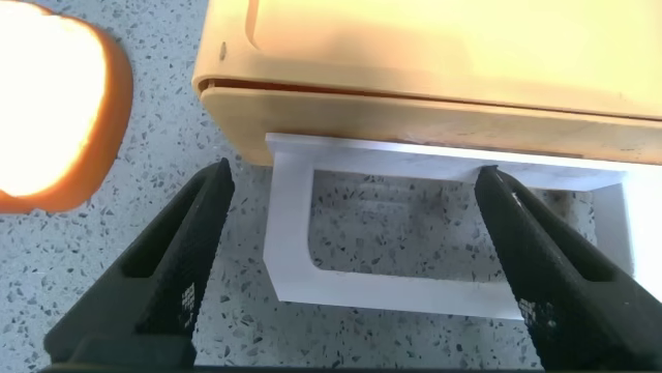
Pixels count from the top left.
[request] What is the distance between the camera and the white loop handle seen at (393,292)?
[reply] 115 millimeters
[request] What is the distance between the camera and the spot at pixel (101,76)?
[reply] 157 millimeters
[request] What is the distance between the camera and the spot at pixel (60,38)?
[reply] 159 millimeters
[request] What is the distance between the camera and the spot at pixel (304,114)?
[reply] 103 millimeters
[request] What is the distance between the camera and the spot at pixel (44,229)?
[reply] 158 millimeters
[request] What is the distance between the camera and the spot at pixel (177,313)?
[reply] 82 millimeters
